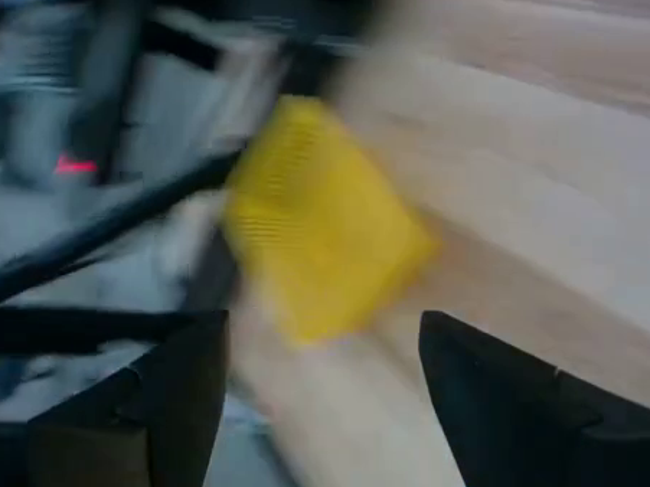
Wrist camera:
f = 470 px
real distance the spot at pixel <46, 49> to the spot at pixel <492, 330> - 91.3cm
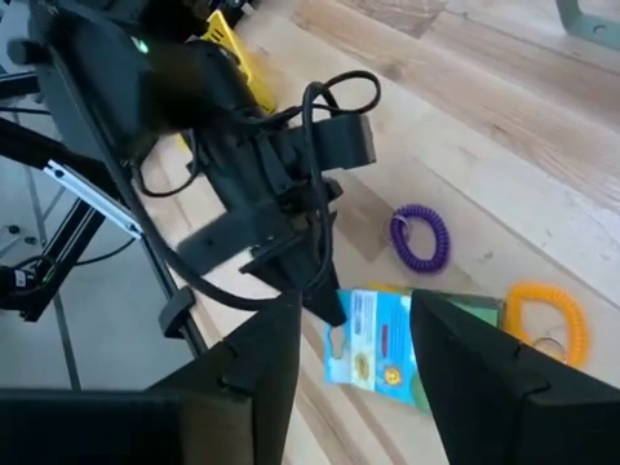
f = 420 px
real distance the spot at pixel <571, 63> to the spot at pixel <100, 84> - 30.6cm
